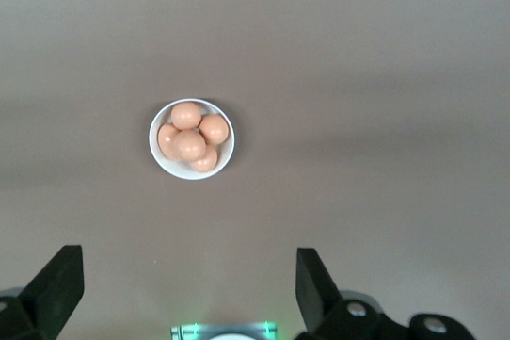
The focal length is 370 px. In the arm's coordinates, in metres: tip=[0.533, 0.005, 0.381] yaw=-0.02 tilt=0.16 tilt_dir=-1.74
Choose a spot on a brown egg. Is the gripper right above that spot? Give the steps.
Brown egg: pixel (186, 114)
Where the gripper would land: (213, 91)
Offset right in the picture ≈ -0.035 m
Offset up in the picture ≈ -0.022 m
Picture right, in the arm's axes = (cos(yaw), sin(yaw)) = (cos(-0.02), sin(-0.02)) = (1.000, -0.020)
Picture up, in the arm's axes = (-sin(yaw), cos(yaw)) = (0.020, 1.000)
Move = offset right × picture right + offset up × picture up = -0.035 × (1.000, -0.020) + (-0.022) × (0.020, 1.000) = (-0.035, -0.021) m
Target = tip + move = (0.533, 0.005) + (-0.035, -0.021) = (0.498, -0.016) m
Distance to move = √((-0.035)² + (-0.021)²) = 0.041 m
Lined up (within 0.02 m)? 0.041 ≥ 0.02, so no
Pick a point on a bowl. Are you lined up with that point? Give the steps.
Bowl: pixel (182, 170)
Where the gripper would land: (213, 91)
Offset right in the picture ≈ -0.046 m
Offset up in the picture ≈ -0.112 m
Picture right, in the arm's axes = (cos(yaw), sin(yaw)) = (cos(-0.02), sin(-0.02)) = (1.000, -0.020)
Picture up, in the arm's axes = (-sin(yaw), cos(yaw)) = (0.020, 1.000)
Move = offset right × picture right + offset up × picture up = -0.046 × (1.000, -0.020) + (-0.112) × (0.020, 1.000) = (-0.048, -0.111) m
Target = tip + move = (0.533, 0.005) + (-0.048, -0.111) = (0.485, -0.106) m
Distance to move = √((-0.048)² + (-0.111)²) = 0.121 m
Lined up (within 0.02 m)? 0.121 ≥ 0.02, so no
